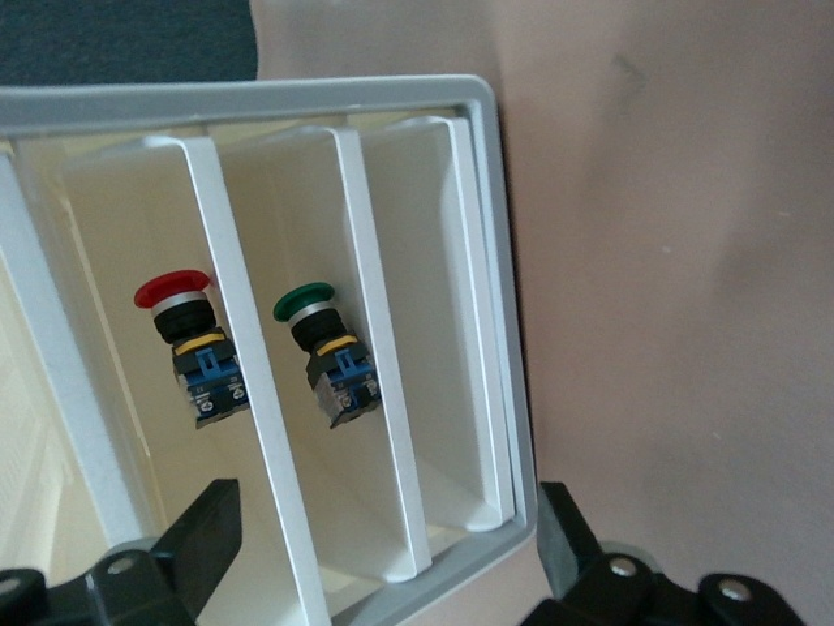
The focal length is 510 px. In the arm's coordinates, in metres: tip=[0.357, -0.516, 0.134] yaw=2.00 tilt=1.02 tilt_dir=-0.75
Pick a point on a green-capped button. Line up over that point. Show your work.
Green-capped button: at (327, 354)
Spot straight below the gripper: (650, 380)
Offset right in the image ≈ -0.121 m
Offset up in the image ≈ -0.005 m, after correcting for the viewing angle (in raw pixels, the point is above the landing spot)
Image right, in the arm's axes = (cos(yaw), sin(yaw)) = (cos(2.00), sin(2.00)) = (-0.416, 0.909)
Image up, in the arm's axes = (-sin(yaw), cos(yaw)) = (-0.909, -0.416)
Move = offset right × image right + offset up × image up = -0.121 × (-0.416, 0.909) + (-0.005) × (-0.909, -0.416) = (0.055, -0.108) m
Goal = tip + move = (0.357, -0.516) + (0.055, -0.108) = (0.412, -0.624) m
Length of the move = √(0.055² + (-0.108)²) = 0.121 m
Lined up before the move (within 0.02 m)? 0.121 ≥ 0.02, so no
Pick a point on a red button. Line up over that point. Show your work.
Red button: at (190, 343)
Spot straight below the gripper: (650, 380)
Offset right in the image ≈ -0.148 m
Offset up in the image ≈ 0.008 m
Image right, in the arm's axes = (cos(yaw), sin(yaw)) = (cos(2.00), sin(2.00)) = (-0.416, 0.909)
Image up, in the arm's axes = (-sin(yaw), cos(yaw)) = (-0.909, -0.416)
Move = offset right × image right + offset up × image up = -0.148 × (-0.416, 0.909) + 0.008 × (-0.909, -0.416) = (0.054, -0.138) m
Goal = tip + move = (0.357, -0.516) + (0.054, -0.138) = (0.411, -0.654) m
Length of the move = √(0.054² + (-0.138)²) = 0.148 m
Lined up before the move (within 0.02 m)? 0.148 ≥ 0.02, so no
